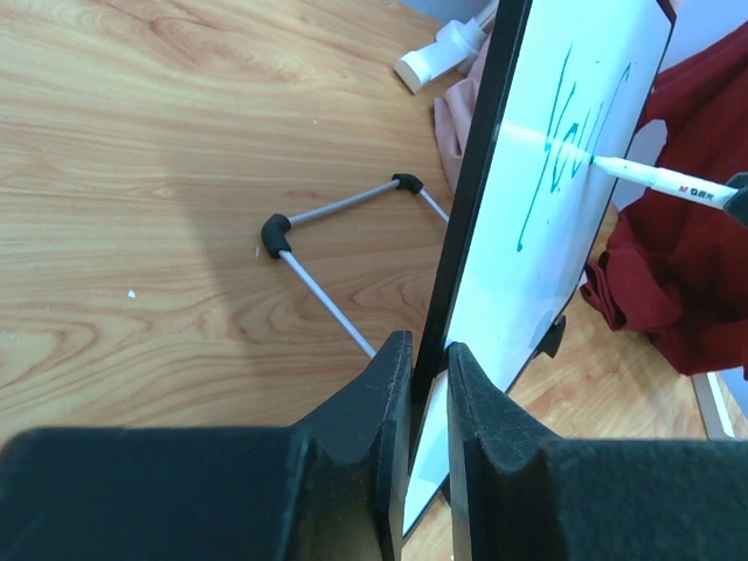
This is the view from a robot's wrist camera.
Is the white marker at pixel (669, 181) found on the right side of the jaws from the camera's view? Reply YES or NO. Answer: YES
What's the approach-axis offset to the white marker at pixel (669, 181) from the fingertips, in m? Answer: Around 0.100 meters
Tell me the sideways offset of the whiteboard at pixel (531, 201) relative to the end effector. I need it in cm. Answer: Right 3.1 centimeters
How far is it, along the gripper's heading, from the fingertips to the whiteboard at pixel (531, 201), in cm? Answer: Around 4.2 centimeters
